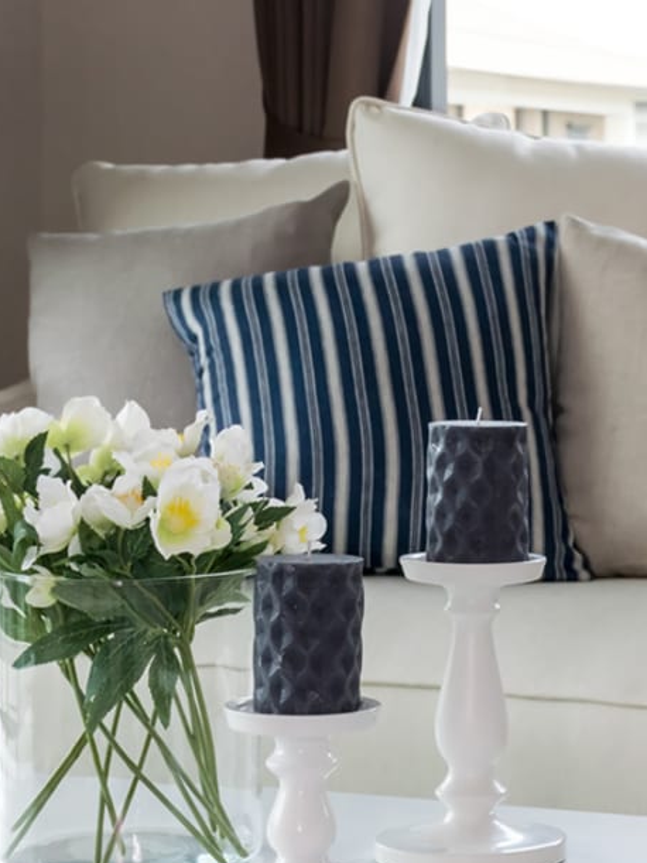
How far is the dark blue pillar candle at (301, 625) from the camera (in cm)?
253.4
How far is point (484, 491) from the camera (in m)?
2.68
